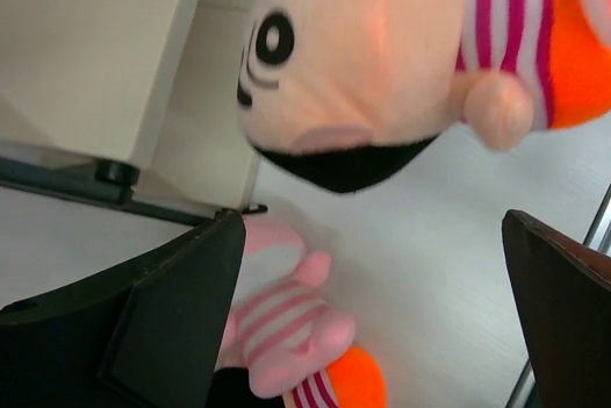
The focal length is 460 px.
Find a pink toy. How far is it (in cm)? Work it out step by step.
Position in the image: (286, 334)
Endpoints: (277, 395), (305, 246)
Apparent span = sqrt((305 - 277)^2 + (395 - 246)^2) = 152 px
Real span: about 13.3 cm
Distance from the camera = focal length * real span / apparent span = 460 * 13.3 / 152 = 40.2 cm
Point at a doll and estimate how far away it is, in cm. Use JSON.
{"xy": [381, 43], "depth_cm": 15.4}
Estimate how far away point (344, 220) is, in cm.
49.1
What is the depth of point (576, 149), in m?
0.492
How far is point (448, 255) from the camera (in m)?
0.475
